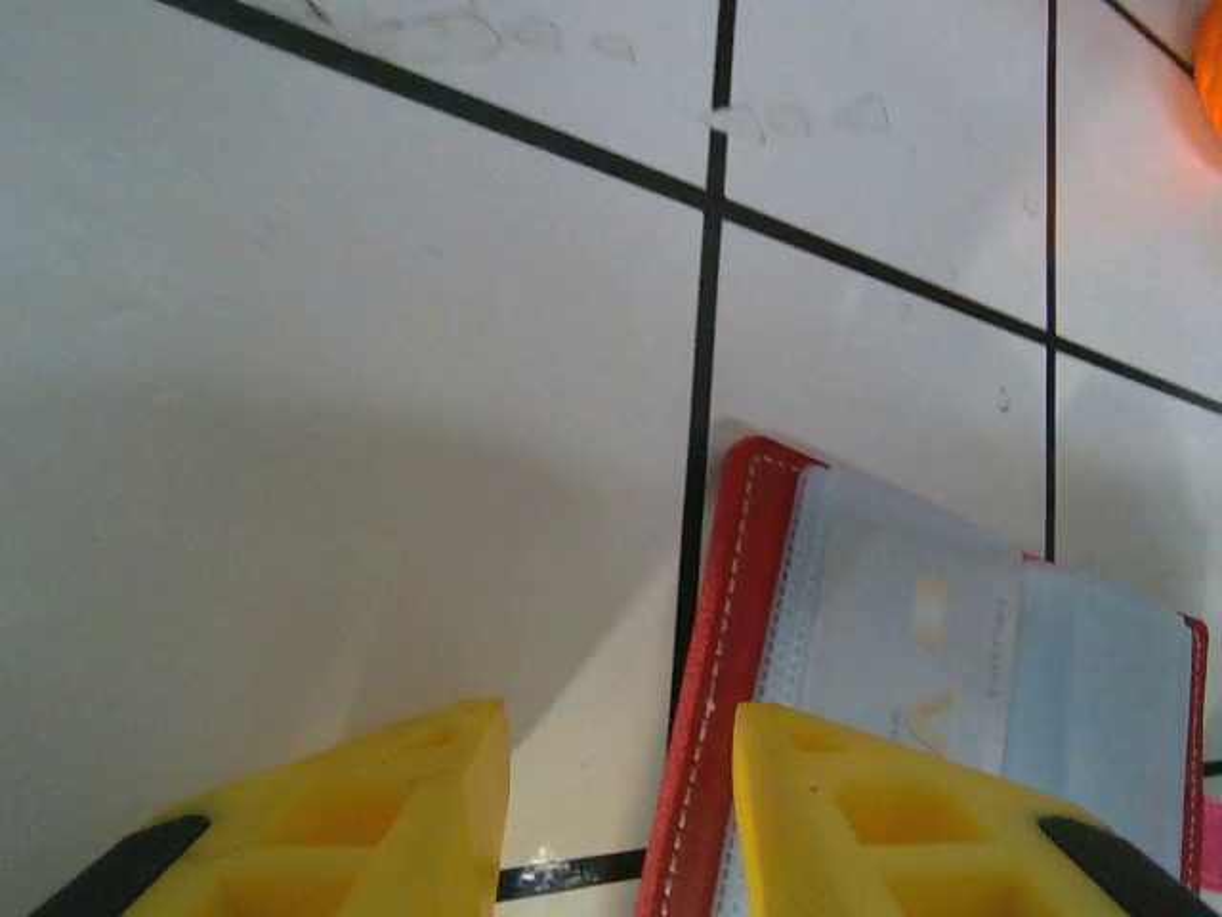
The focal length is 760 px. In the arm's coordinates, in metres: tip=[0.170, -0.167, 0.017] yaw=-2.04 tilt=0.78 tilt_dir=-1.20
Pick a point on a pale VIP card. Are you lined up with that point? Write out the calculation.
Pale VIP card: at (913, 639)
Spot straight below the gripper: (577, 721)
Error right in the picture ≈ 0.062 m
Error up in the picture ≈ 0.007 m
Picture right, in the arm's axes = (cos(yaw), sin(yaw)) = (cos(-2.04), sin(-2.04)) = (-0.452, -0.892)
Picture up, in the arm's axes = (-sin(yaw), cos(yaw)) = (0.892, -0.452)
Move = error right × picture right + error up × picture up = 0.062 × (-0.452, -0.892) + 0.007 × (0.892, -0.452) = (-0.022, -0.058) m
Target = tip + move = (0.170, -0.167) + (-0.022, -0.058) = (0.148, -0.225) m
Length of the move = √((-0.022)² + (-0.058)²) = 0.062 m
Lined up (within 0.02 m)? 0.062 ≥ 0.02, so no
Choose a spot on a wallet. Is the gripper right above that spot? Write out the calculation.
Wallet: at (863, 610)
Spot straight below the gripper: (577, 721)
Error right in the picture ≈ 0.050 m
Error up in the picture ≈ 0.012 m
Picture right, in the arm's axes = (cos(yaw), sin(yaw)) = (cos(-2.04), sin(-2.04)) = (-0.452, -0.892)
Picture up, in the arm's axes = (-sin(yaw), cos(yaw)) = (0.892, -0.452)
Move = error right × picture right + error up × picture up = 0.050 × (-0.452, -0.892) + 0.012 × (0.892, -0.452) = (-0.012, -0.050) m
Target = tip + move = (0.170, -0.167) + (-0.012, -0.050) = (0.158, -0.217) m
Length of the move = √((-0.012)² + (-0.050)²) = 0.051 m
Lined up (within 0.02 m)? 0.051 ≥ 0.02, so no
